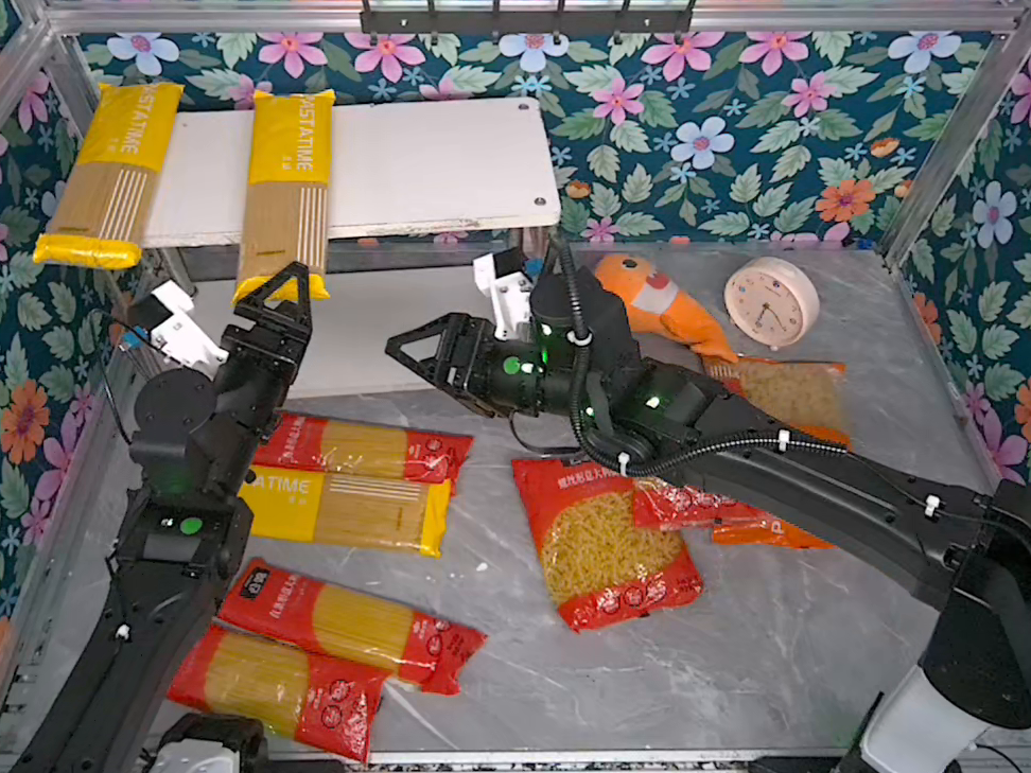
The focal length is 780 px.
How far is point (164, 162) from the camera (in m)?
0.83
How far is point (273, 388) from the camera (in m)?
0.66
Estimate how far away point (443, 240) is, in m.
1.26
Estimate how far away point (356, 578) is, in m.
0.91
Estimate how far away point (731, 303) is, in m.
1.12
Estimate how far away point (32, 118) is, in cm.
97.2
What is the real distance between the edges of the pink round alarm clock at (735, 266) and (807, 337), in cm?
13.4
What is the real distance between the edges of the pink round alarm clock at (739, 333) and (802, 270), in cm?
13.1
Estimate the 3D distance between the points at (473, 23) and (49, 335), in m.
0.68
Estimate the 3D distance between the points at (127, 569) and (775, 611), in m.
0.69
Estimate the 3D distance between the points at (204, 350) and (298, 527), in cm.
36.5
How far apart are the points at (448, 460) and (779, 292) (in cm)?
49.8
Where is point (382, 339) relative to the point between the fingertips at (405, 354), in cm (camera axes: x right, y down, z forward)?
-1.8, -1.5, -2.8
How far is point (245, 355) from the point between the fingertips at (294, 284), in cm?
10.3
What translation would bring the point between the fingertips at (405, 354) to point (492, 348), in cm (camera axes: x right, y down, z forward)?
8.1, -0.8, -6.4
